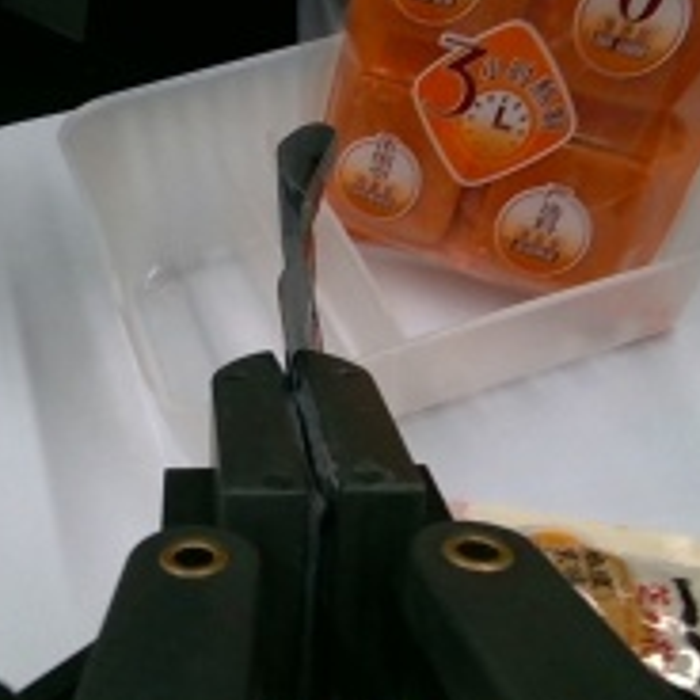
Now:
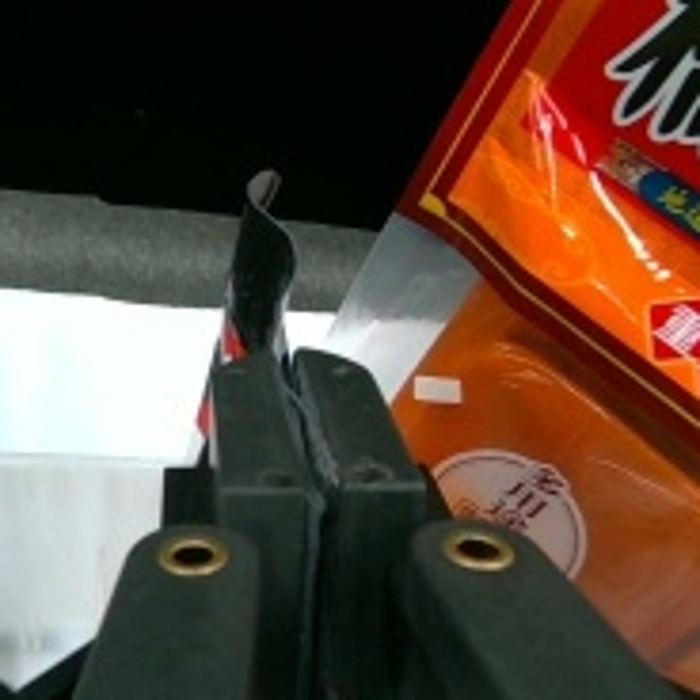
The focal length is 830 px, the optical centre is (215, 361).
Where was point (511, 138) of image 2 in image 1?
out of view
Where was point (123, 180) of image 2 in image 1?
hidden
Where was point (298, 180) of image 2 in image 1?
hidden
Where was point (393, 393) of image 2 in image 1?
out of view
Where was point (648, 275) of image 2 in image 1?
out of view
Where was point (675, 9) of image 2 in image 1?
out of view
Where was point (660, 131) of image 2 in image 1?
out of view
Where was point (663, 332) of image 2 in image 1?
out of view
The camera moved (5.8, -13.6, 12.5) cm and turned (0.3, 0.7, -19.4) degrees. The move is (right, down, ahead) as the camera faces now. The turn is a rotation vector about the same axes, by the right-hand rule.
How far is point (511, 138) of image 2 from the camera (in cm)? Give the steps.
In image 1: out of view, so can't triangulate
Estimated depth ≈ 15.4 cm
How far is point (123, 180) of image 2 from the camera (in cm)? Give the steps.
In image 1: hidden, so can't triangulate
Estimated depth ≈ 119.1 cm
